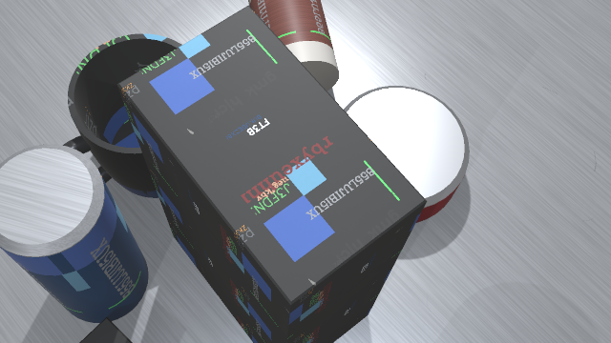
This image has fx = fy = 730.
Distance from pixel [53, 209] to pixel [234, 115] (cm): 9.4
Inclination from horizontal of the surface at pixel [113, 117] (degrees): 82
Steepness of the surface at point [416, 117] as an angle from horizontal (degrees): 0
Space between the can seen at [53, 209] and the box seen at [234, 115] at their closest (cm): 2.1
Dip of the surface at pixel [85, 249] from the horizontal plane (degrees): 90
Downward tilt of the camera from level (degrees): 66
